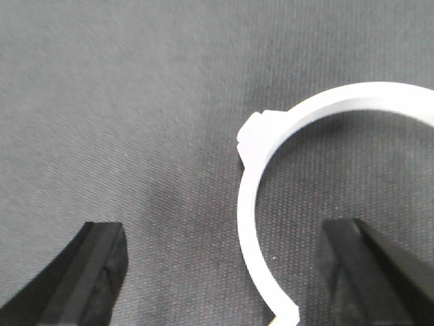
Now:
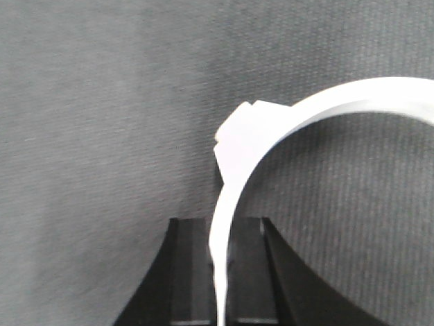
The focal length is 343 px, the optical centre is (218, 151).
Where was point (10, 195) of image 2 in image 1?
[111, 196]
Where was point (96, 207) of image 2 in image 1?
[174, 201]
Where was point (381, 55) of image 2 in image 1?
[387, 72]
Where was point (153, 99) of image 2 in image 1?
[213, 119]
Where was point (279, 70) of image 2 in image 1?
[307, 90]
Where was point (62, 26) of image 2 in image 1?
[146, 73]
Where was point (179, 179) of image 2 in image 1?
[236, 177]
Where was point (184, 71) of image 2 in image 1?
[235, 97]
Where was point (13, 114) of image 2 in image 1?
[113, 138]
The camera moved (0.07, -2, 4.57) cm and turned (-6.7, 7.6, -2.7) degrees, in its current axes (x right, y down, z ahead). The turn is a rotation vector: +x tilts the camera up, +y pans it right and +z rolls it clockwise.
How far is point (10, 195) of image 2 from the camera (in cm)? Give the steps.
In image 1: (111, 196)
Lens distortion: small
With the camera's turn undone = (111, 196) rotated by (6.7, -7.6, 2.7) degrees = (58, 150)
Disparity in x = 58 - 10 = 48 px
Pixels from centre = 58 - 218 = -160 px
Depth = (focal length × move right - pixels from centre × move ahead) / disparity = (343 × 0.07 - (-160) × 4.57) / 48 = (24.01 - (-731.2)) / 48 = 755.21 / 48 = 15.7 cm
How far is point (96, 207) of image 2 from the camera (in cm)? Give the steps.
In image 1: (174, 201)
Lens distortion: small
With the camera's turn undone = (174, 201) rotated by (6.7, -7.6, 2.7) degrees = (126, 158)
Disparity in y = 158 - 207 = -49 px
Pixels from centre = 158 - 151 = 7 px
Depth = (focal length × move down - pixels from centre × move ahead) / disparity = (343 × (-2) - 7 × 4.57) / (-49) = (-686 - 31.99) / (-49) = -717.99 / (-49) = 14.7 cm
